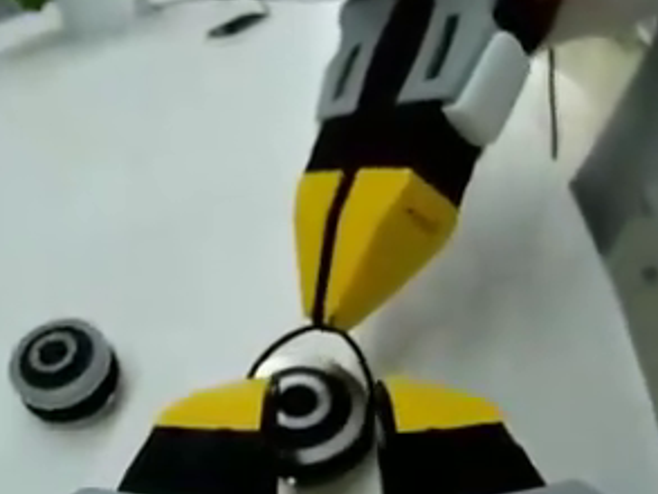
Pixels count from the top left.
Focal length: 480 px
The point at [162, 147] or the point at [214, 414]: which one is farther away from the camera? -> point at [162, 147]
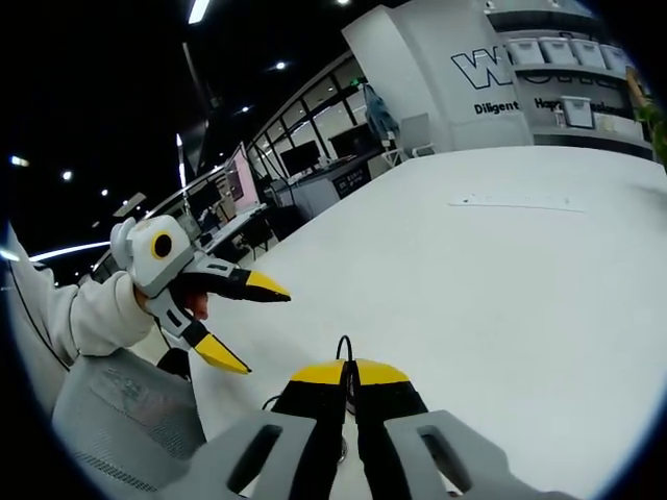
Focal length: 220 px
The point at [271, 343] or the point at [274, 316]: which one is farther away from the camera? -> point at [274, 316]
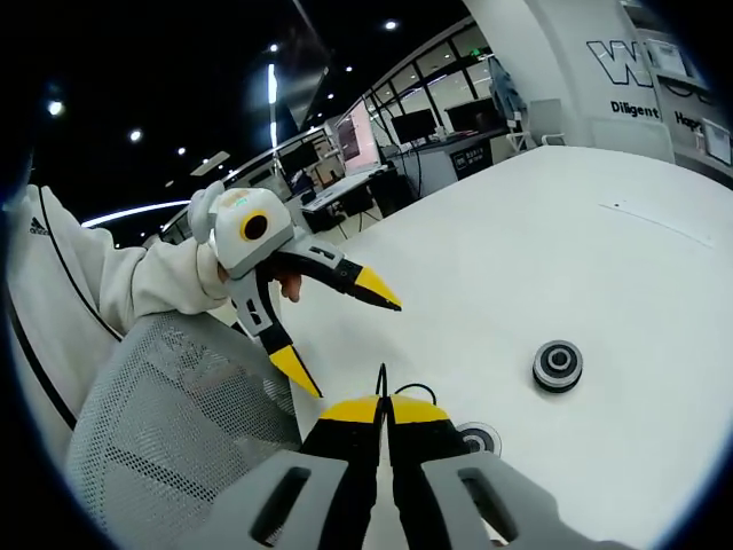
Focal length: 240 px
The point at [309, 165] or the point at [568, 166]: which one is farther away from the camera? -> point at [309, 165]
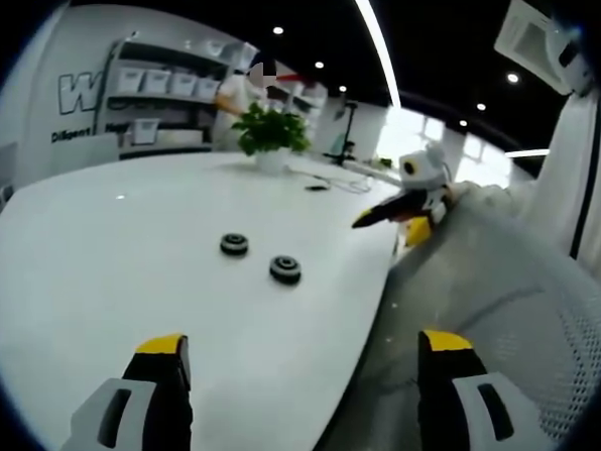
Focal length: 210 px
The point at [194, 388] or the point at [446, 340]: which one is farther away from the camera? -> point at [194, 388]
